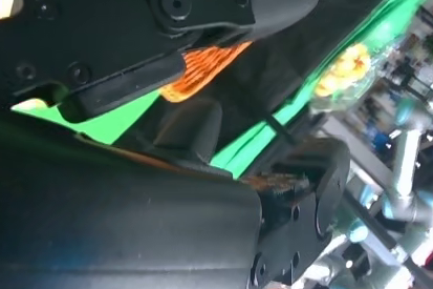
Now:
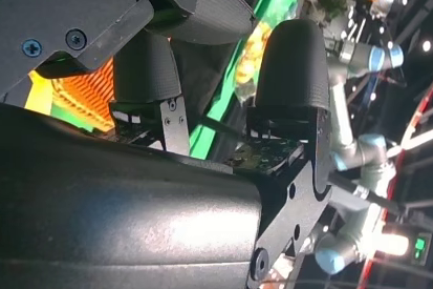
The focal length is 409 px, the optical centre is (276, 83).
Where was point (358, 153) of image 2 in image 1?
[410, 208]
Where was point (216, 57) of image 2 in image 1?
[304, 62]
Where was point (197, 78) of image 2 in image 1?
[279, 75]
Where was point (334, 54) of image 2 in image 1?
[423, 100]
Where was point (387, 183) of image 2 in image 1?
[429, 251]
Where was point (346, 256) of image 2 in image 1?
out of view
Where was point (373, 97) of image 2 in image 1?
out of view
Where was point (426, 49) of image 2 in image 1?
out of view
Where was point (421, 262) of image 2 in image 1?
out of view
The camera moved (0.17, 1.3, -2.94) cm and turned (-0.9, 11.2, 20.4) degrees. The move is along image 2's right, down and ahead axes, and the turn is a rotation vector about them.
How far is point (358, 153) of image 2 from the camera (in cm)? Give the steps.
In image 1: (410, 208)
Lens distortion: small
With the camera's turn undone = (410, 208) rotated by (0.9, -11.2, -20.4) degrees = (359, 157)
Shift in y = 157 - 153 = 4 px, too small to triangulate
Estimated depth ≈ 177.0 cm
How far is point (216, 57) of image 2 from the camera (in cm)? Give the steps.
In image 1: (304, 62)
Lens distortion: small
With the camera's turn undone = (304, 62) rotated by (0.9, -11.2, -20.4) degrees = (215, 61)
Shift in y = 61 - 57 = 4 px, too small to triangulate
Estimated depth ≈ 100.5 cm
